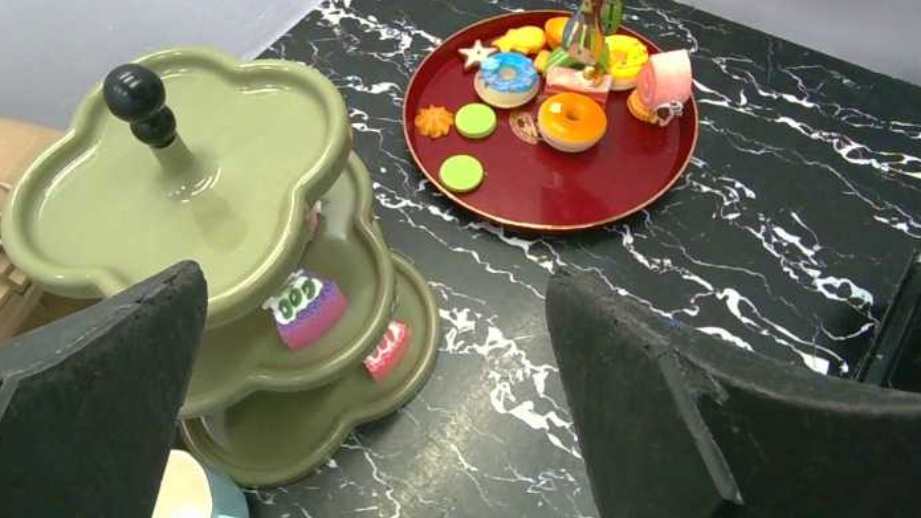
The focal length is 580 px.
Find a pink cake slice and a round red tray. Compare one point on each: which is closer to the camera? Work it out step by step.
Pink cake slice: pixel (309, 302), depth ~ 36.9 cm
Round red tray: pixel (551, 190), depth ~ 57.5 cm
Compare the depths: 36.9 < 57.5
Closer: pink cake slice
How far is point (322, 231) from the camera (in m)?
0.43
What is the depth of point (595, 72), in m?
0.60
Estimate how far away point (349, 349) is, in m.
0.38
